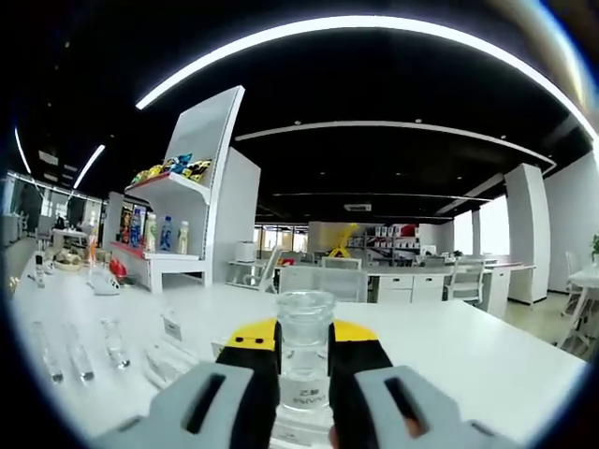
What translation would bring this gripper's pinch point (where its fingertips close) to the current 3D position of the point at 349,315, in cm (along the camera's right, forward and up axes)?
(15.3, 56.9, -29.4)

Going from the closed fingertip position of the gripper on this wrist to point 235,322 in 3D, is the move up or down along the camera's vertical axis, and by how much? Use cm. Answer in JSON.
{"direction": "down", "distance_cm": 25.5}

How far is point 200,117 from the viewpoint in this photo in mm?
1166

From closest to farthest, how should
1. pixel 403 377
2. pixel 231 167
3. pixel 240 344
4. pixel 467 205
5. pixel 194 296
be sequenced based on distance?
pixel 403 377, pixel 240 344, pixel 194 296, pixel 231 167, pixel 467 205

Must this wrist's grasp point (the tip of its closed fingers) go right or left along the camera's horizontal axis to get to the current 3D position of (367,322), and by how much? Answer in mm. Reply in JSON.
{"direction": "right", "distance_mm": 201}

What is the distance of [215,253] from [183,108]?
227.8cm

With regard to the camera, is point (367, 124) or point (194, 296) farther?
point (367, 124)

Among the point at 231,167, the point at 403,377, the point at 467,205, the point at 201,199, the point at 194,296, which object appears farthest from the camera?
the point at 467,205

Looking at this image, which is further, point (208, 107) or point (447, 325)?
point (208, 107)

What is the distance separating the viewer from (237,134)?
2.971 m

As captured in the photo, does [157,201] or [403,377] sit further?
[157,201]

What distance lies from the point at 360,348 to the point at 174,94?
10.484 ft

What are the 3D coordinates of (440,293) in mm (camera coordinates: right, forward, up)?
(1524, 1792, -778)

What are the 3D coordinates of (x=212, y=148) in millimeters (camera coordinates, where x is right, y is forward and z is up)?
(-571, 1042, 468)

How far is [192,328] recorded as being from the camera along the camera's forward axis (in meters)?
0.429

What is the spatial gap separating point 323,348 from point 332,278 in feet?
3.126

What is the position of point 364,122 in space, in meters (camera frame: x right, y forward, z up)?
(0.780, 2.347, 1.401)

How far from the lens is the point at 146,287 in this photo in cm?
65.0

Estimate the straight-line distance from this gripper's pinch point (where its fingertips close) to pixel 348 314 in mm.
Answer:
664

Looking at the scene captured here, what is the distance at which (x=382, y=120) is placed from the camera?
228.1 centimetres

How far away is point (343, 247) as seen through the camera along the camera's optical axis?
98.83 inches

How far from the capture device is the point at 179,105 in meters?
2.079

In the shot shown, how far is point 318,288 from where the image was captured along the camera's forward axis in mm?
1017

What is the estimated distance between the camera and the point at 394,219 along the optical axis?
20.242 feet

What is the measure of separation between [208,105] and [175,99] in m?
1.638

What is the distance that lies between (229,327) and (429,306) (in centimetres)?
82.6

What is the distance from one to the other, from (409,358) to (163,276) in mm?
1296
